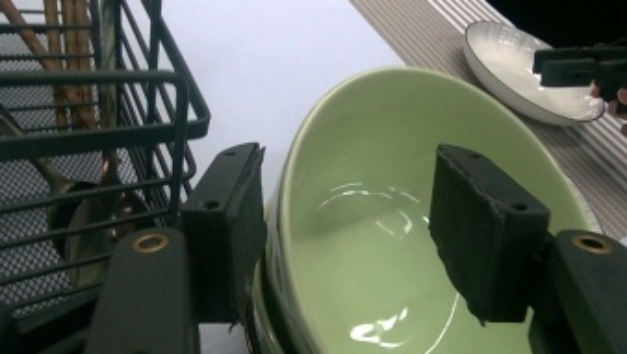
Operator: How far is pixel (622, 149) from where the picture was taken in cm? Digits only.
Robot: 46.7
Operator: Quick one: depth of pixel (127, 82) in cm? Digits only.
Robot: 8.5
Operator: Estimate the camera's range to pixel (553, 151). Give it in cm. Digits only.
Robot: 41.3
